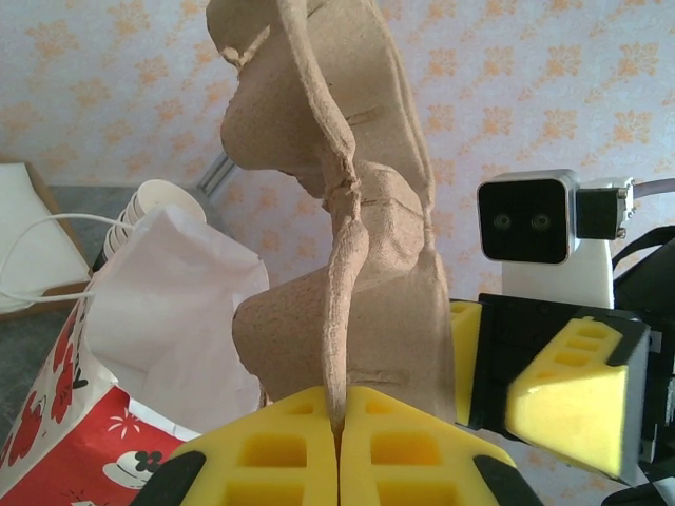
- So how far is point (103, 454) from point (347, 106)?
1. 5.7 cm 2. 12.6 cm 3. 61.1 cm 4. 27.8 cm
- 4
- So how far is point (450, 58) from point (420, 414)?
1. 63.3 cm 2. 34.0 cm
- 1
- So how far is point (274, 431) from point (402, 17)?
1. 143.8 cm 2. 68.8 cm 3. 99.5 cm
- 2
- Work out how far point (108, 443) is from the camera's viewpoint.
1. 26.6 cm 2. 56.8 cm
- 1
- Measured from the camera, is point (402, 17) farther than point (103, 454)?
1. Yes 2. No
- 1
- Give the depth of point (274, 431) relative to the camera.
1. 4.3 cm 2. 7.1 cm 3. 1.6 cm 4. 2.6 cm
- 2
